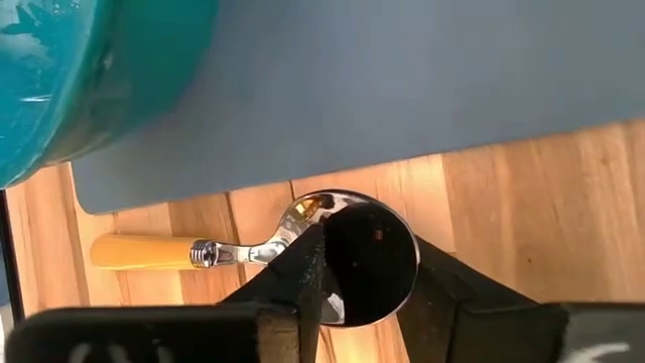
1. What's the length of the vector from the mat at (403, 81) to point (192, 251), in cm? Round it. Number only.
12
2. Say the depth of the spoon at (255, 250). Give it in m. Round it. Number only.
0.13
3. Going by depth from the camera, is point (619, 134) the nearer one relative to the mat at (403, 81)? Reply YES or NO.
YES
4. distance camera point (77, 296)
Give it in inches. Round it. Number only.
8
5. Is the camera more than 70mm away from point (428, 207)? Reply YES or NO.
YES
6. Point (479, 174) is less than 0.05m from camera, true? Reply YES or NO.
NO
